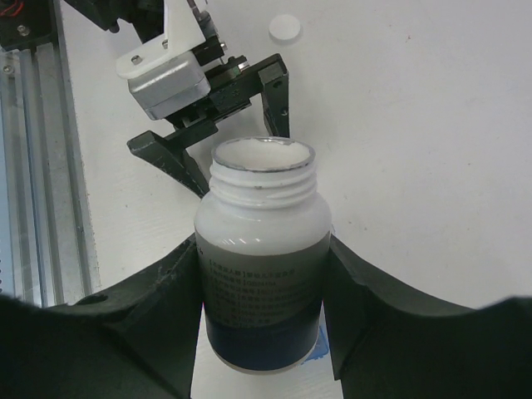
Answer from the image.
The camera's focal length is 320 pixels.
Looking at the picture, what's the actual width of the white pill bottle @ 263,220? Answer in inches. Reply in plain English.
The width of the white pill bottle @ 263,220 is 1.8in.
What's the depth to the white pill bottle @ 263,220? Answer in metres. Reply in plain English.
Along the camera's viewing axis, the white pill bottle @ 263,220 is 0.102m out.
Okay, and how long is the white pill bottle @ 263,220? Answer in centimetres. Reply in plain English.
Lengthwise, the white pill bottle @ 263,220 comes in at around 8.9cm.
